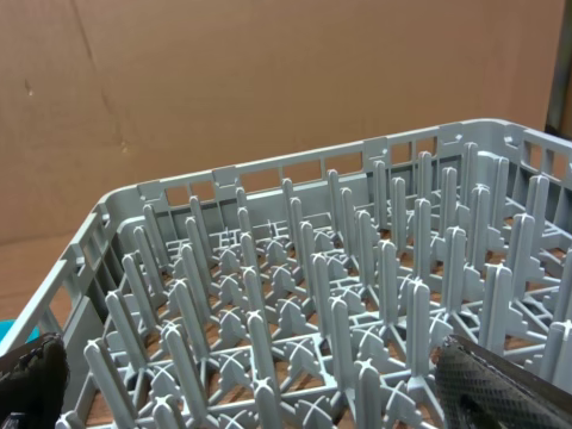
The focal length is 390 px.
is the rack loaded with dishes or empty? it's empty
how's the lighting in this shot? fairly soft and a bit dim
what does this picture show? a grey plastic dish rack with rows of upright pegs, sitting in front of a plain brown surface, with dark gripper fingers at the bottom corners.
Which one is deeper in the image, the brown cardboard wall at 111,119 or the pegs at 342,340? The brown cardboard wall.
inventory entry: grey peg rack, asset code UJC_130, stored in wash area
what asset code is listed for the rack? UJC_130
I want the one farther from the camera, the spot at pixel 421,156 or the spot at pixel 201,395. The spot at pixel 421,156.
